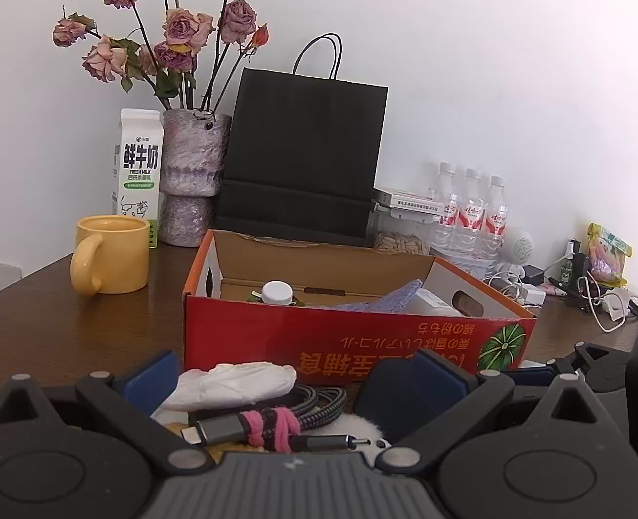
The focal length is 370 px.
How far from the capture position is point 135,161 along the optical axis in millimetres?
521

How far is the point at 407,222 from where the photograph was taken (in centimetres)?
62.1

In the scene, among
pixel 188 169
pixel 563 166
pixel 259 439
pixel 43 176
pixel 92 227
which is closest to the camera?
pixel 259 439

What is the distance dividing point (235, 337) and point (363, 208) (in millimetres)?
410

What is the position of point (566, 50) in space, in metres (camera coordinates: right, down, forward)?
(0.644, -0.529, 0.658)

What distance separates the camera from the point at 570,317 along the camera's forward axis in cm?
58.6

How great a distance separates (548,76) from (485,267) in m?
0.520

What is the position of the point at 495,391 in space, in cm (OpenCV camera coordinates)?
(4.7, 3.4, 8.3)

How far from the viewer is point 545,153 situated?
72.3 centimetres

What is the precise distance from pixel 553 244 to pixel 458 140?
0.367 metres

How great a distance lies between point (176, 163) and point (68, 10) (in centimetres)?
57.0

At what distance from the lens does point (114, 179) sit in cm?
53.7

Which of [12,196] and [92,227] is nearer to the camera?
[92,227]

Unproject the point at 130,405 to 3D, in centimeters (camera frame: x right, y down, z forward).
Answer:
(-4.4, 3.4, 7.2)

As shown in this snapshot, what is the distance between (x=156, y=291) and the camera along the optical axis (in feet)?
1.364

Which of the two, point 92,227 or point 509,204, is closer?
point 92,227

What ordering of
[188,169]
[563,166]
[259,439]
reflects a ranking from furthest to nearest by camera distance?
[563,166] → [188,169] → [259,439]

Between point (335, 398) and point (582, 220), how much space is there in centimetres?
90.7

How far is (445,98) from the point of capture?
0.685 metres

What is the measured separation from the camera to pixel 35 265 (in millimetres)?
721

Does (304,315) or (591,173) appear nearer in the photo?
(304,315)

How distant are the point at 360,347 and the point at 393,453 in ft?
0.733

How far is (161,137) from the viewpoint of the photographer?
21.10 inches
